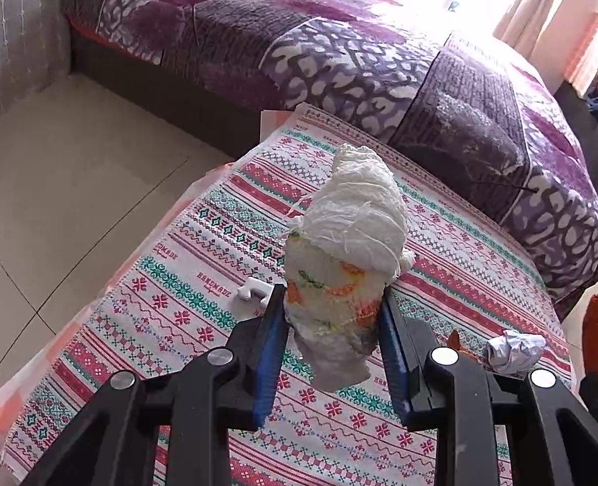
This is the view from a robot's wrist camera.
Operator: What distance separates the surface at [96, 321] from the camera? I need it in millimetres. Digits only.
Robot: 276
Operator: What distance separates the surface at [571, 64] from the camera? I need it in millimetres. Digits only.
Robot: 1455
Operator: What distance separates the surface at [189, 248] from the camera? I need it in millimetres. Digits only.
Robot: 348
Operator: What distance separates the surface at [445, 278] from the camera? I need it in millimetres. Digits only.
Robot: 399
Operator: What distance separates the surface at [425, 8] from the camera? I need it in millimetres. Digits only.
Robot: 1179
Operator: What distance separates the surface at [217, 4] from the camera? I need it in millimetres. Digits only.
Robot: 588
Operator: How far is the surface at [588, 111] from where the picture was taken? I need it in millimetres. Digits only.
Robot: 1209
